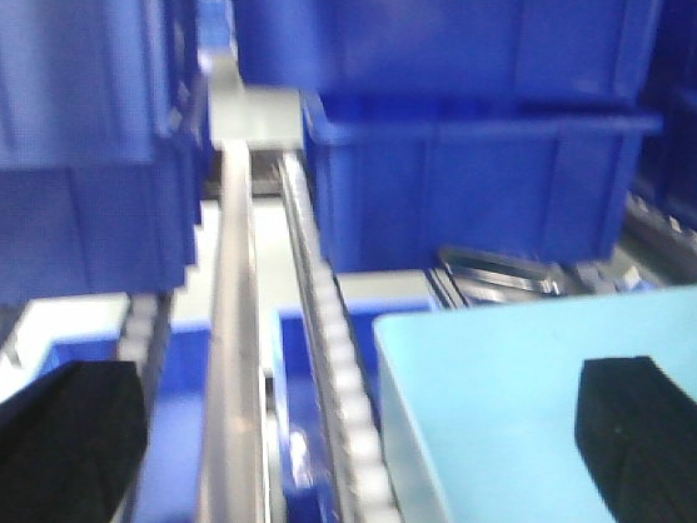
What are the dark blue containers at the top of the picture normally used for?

They are normally used for storing and carrying items.

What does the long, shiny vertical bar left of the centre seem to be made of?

Metal

Of pixel 547,244 and pixel 419,354, which sits deeper in the scene? Answer in a sentence.

Of pixel 547,244 and pixel 419,354, the one sitting further away is pixel 547,244.

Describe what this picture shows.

Dark blue bins stand on a rack with metal rails and rows of pale rollers, with a smooth light blue object at the lower right and black gripper fingers at both sides.

Depth of the light blue panel seen at 531,412 from the viewer? (in millimetres) Answer in a sentence.

Measured from the camera, the light blue panel seen at 531,412 is 440 millimetres away.

Depth reading at pixel 548,412? (in millimetres) Answer in a sentence.

Relative to the camera, pixel 548,412 sits at a depth of 441 millimetres.

